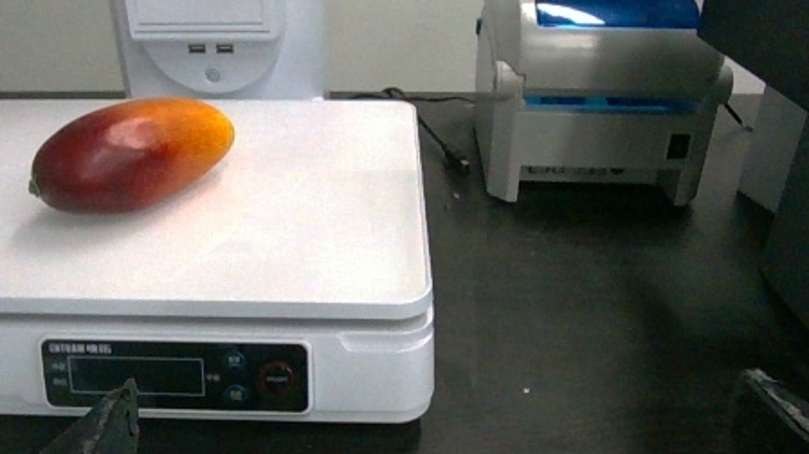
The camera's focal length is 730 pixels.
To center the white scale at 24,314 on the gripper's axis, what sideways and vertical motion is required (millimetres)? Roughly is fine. 175 mm left, 135 mm down
